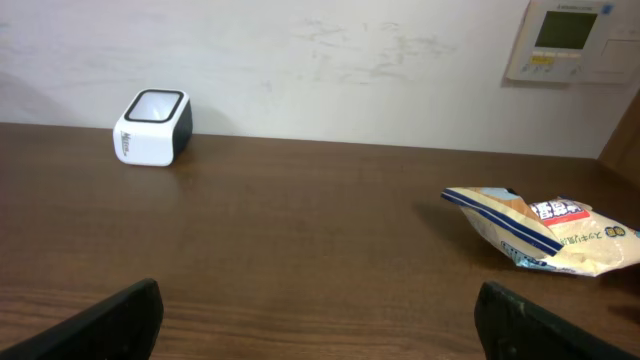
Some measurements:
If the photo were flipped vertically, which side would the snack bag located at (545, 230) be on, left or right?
right
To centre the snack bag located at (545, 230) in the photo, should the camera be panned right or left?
right
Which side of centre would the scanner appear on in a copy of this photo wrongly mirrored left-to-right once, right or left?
right
